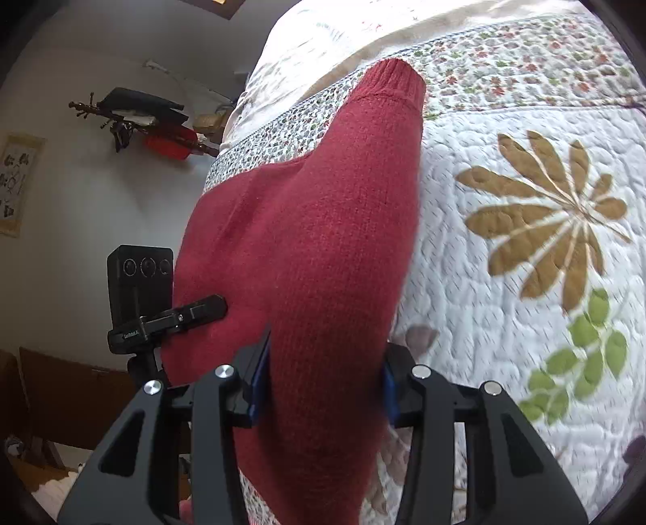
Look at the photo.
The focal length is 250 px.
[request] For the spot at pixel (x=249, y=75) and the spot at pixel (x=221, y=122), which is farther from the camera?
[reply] the spot at pixel (x=221, y=122)
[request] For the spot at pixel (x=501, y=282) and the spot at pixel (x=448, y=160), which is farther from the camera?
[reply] the spot at pixel (x=448, y=160)
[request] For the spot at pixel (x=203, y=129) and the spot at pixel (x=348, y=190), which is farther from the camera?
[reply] the spot at pixel (x=203, y=129)
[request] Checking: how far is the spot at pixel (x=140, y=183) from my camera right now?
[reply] approx. 162 cm
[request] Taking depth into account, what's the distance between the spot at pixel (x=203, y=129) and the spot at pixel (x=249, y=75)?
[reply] approx. 66 cm
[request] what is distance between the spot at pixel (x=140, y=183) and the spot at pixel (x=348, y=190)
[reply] approx. 230 cm
